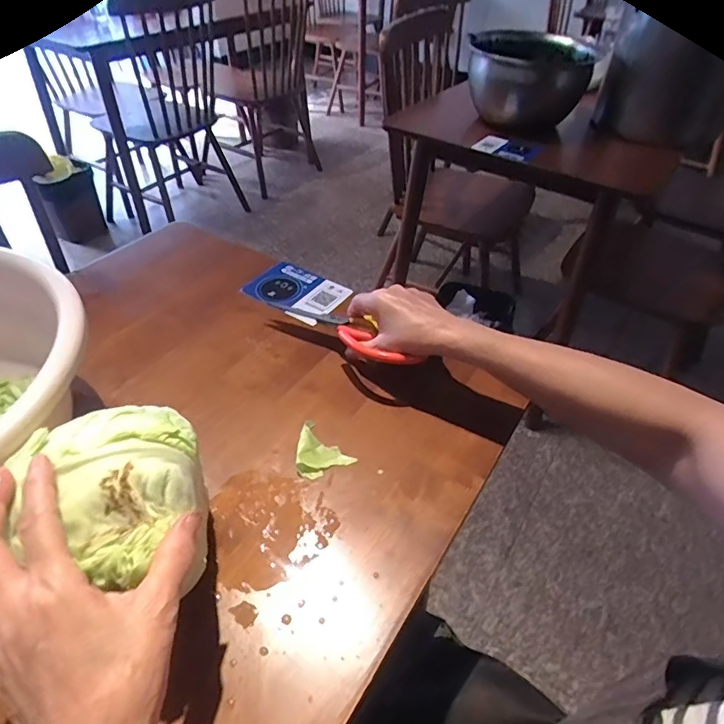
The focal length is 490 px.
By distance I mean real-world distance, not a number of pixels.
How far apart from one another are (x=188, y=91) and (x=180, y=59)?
0.390 ft

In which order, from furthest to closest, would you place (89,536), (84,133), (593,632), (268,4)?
(84,133)
(268,4)
(593,632)
(89,536)

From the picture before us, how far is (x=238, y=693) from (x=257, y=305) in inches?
16.73

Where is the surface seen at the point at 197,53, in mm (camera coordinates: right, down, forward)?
(-620, -1160, 1845)

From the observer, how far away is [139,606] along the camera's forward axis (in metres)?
0.250

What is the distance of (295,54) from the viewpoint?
2.350 metres

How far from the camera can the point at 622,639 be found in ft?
3.464

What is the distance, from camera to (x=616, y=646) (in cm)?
104.8

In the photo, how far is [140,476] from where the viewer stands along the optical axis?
0.954ft

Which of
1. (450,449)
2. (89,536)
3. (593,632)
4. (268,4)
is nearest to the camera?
(89,536)

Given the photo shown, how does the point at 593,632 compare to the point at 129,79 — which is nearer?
the point at 593,632

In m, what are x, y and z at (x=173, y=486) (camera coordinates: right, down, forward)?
(-0.117, 0.077, 0.305)

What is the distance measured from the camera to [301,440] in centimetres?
46.5

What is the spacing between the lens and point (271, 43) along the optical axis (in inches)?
85.59

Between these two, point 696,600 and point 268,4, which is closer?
point 696,600

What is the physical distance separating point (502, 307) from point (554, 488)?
57.5 cm

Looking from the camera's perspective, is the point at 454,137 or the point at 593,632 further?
the point at 454,137

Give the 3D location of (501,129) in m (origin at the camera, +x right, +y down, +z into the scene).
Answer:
(0.312, -0.520, 1.099)

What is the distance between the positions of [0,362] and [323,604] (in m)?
0.458

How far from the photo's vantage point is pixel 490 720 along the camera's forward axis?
479 millimetres

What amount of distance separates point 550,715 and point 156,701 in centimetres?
42.5

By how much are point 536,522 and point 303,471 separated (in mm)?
963

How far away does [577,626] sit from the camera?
1.076m
